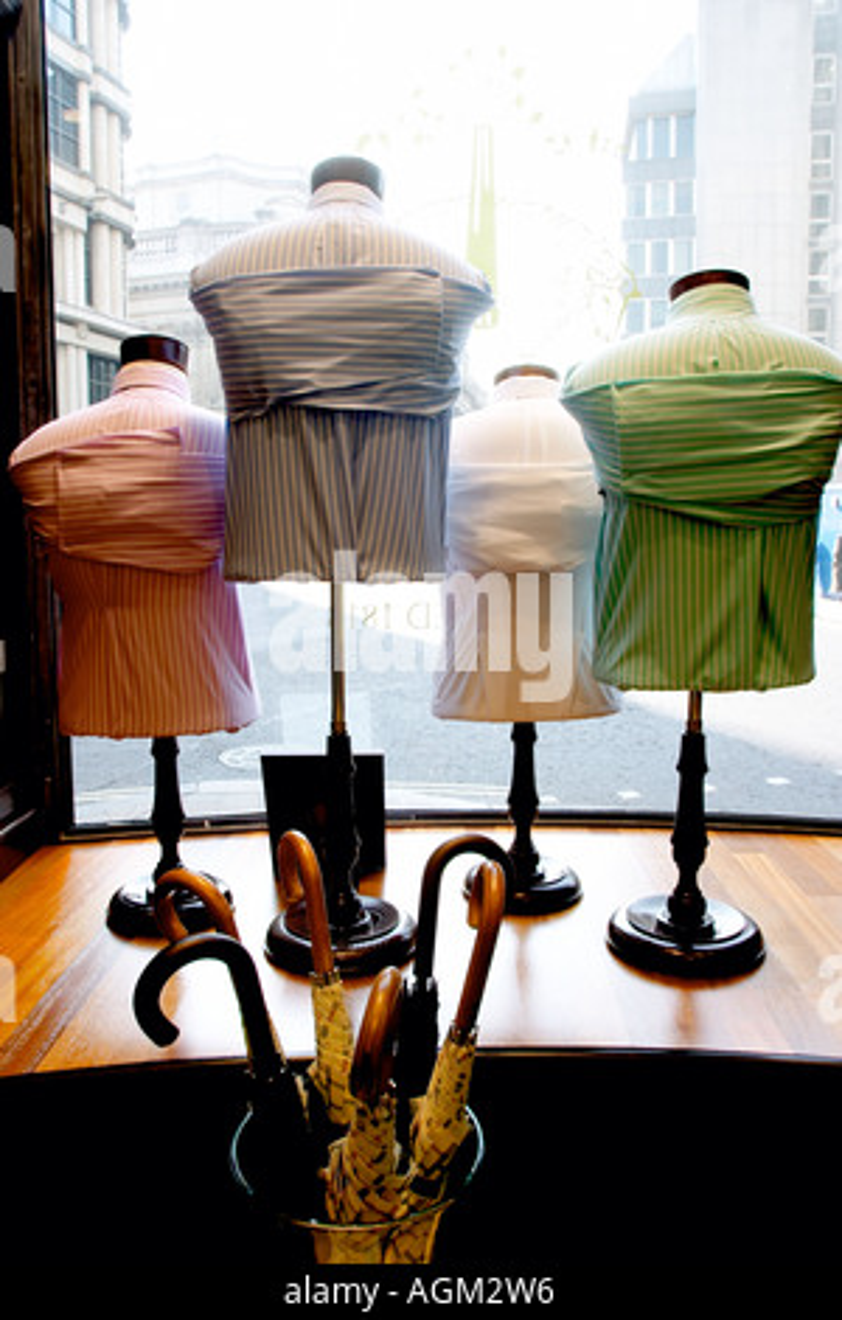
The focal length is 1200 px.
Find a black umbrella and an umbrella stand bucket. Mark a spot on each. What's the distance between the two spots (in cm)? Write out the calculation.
Black umbrella: at (265, 1068), depth ≈ 130.8 cm
Umbrella stand bucket: at (369, 1234), depth ≈ 127.0 cm
Difference in the image plane ≈ 19.9 cm
Depth difference = 130.8 − 127.0 = 3.8 cm
Total distance = √(difference in the image plane² + depth difference²) = √(19.9² + 3.8²) = 20.3 cm
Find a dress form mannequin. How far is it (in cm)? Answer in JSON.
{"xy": [338, 450], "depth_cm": 183.2}
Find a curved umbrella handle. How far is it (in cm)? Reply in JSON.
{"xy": [484, 942], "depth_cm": 131.8}
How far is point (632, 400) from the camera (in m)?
1.780
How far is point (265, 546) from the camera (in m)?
1.847
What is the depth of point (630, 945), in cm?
203.9
